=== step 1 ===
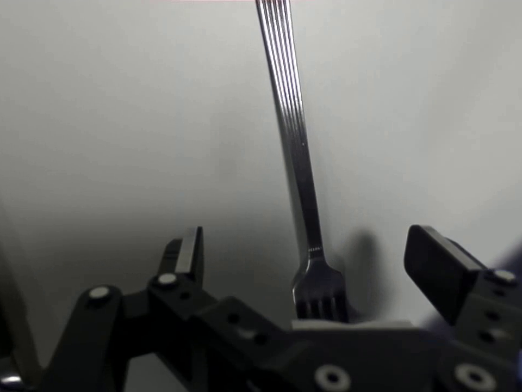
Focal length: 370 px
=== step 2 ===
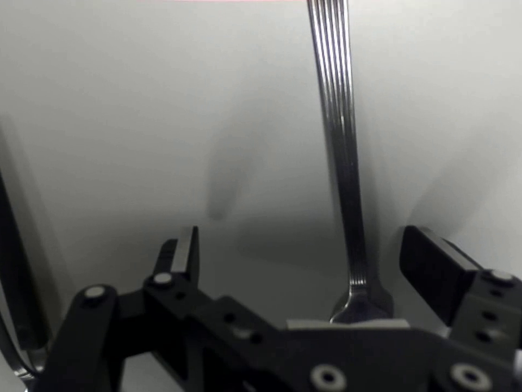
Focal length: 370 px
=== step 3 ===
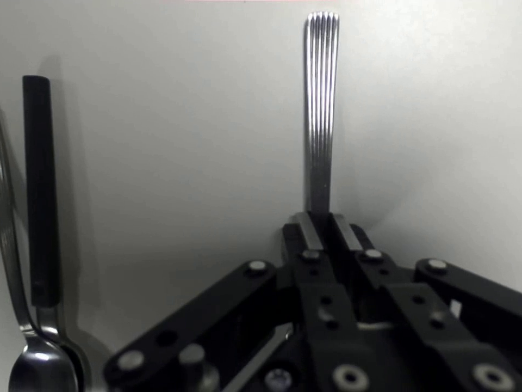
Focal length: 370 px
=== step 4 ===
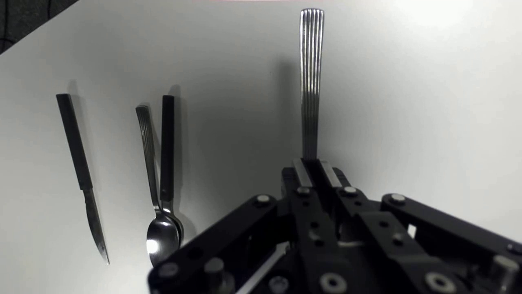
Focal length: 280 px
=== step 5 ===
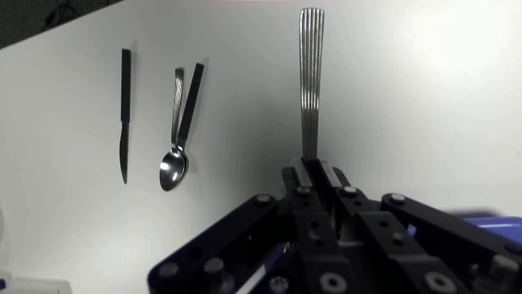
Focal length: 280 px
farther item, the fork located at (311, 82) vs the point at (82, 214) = point at (82, 214)
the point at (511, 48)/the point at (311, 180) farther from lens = point at (511, 48)
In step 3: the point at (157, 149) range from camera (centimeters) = 17.4
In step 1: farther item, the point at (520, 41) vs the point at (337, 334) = point at (520, 41)
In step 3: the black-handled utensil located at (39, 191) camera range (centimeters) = 17.6
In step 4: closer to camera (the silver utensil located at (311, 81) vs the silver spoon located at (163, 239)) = silver utensil
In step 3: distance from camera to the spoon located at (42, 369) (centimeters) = 18.4
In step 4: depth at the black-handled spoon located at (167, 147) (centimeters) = 28.5
